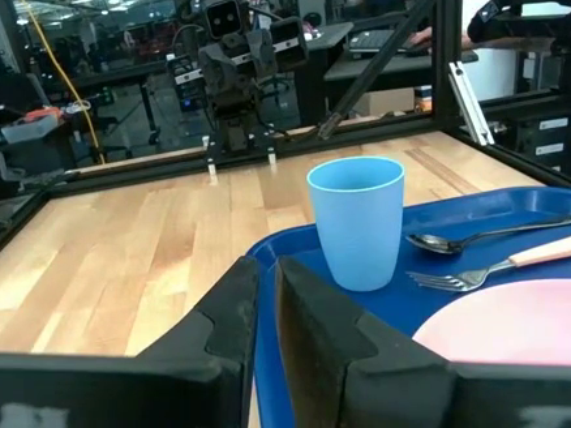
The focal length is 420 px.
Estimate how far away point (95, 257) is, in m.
0.550
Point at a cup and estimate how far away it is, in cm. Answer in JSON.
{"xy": [368, 223], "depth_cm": 33.1}
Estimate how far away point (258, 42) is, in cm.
54.5
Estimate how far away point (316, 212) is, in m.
0.356
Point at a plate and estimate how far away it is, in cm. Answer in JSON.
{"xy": [550, 321], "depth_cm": 28.6}
